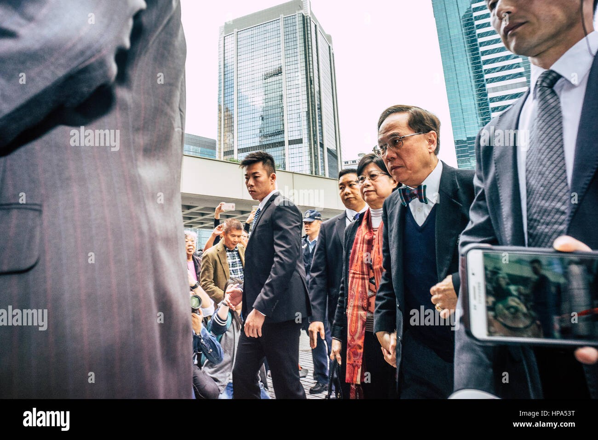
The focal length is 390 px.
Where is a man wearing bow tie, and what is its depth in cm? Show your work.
Location: (419, 254)
Edges: (416, 107), (422, 397)
Size in the image = sqrt((422 - 416)**2 + (397 - 107)**2) = 290 px
Actual size ~ 86.9 cm
Depth = focal length * actual size / size in the image = 390 * 86.9 / 290 = 116.9 cm
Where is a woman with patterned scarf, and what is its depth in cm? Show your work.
Location: (362, 292)
Edges: (359, 398), (370, 153)
Size in the image = sqrt((370 - 359)**2 + (398 - 153)**2) = 245 px
Actual size ~ 98.5 cm
Depth = focal length * actual size / size in the image = 390 * 98.5 / 245 = 156.8 cm
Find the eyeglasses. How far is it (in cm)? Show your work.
Location: (393, 143)
Edges: (374, 153), (424, 131)
Size in the image = sqrt((424 - 374)**2 + (153 - 131)**2) = 55 px
Actual size ~ 17.4 cm
Depth = focal length * actual size / size in the image = 390 * 17.4 / 55 = 123.4 cm
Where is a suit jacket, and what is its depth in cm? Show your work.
Location: (444, 243)
Edges: (377, 331), (462, 169)
Size in the image = sqrt((462 - 377)**2 + (331 - 169)**2) = 183 px
Actual size ~ 54.6 cm
Depth = focal length * actual size / size in the image = 390 * 54.6 / 183 = 116.4 cm
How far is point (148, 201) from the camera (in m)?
0.79
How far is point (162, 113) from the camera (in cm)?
82.3
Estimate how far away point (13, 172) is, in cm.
70.8
